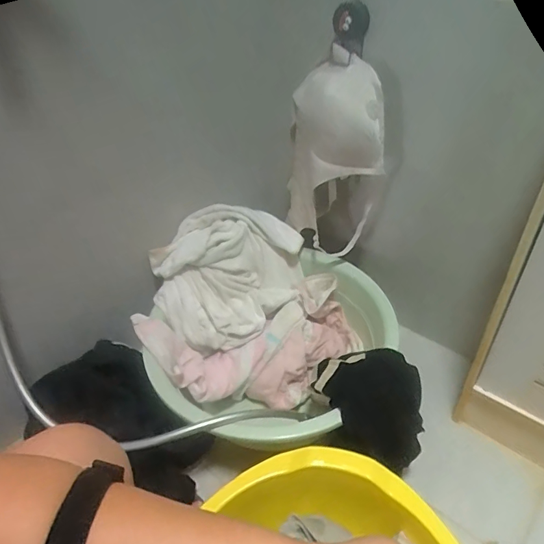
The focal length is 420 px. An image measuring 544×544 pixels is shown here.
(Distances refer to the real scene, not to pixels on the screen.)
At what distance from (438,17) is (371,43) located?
108 millimetres

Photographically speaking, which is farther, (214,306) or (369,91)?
(214,306)

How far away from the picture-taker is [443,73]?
0.699m

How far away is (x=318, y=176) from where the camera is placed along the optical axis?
0.762 m

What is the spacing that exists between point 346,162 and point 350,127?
0.063 metres

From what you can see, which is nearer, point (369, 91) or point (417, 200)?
point (369, 91)

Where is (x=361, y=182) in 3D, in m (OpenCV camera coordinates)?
(0.183, -0.184, 0.867)

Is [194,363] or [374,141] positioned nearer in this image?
[374,141]

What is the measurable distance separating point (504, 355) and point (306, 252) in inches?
17.09

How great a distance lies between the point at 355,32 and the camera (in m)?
0.717

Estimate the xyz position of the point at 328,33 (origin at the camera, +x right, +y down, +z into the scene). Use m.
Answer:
(0.110, -0.461, 0.816)

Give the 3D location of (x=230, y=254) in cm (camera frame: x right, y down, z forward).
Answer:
(-8.5, -3.6, 87.2)

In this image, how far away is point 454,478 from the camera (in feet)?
2.508

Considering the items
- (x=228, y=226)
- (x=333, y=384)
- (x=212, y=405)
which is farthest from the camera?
(x=228, y=226)

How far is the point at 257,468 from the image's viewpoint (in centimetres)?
59.7

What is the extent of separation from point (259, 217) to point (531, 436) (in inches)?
25.62

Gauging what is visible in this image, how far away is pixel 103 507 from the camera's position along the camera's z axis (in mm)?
236

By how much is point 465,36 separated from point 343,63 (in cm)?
18.8

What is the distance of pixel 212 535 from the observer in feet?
0.767

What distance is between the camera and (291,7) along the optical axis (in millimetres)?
676

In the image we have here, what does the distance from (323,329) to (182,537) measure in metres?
0.660

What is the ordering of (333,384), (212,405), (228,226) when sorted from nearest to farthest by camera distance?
(333,384)
(212,405)
(228,226)

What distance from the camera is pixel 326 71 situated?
2.371 ft
